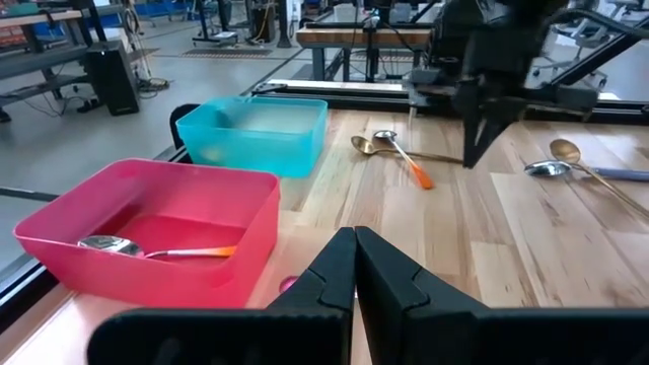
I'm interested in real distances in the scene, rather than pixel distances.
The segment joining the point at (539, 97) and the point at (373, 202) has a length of 0.198 m.
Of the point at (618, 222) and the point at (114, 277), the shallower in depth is the point at (114, 277).
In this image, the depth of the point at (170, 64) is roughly 4.535 m.
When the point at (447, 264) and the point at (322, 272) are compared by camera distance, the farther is the point at (447, 264).
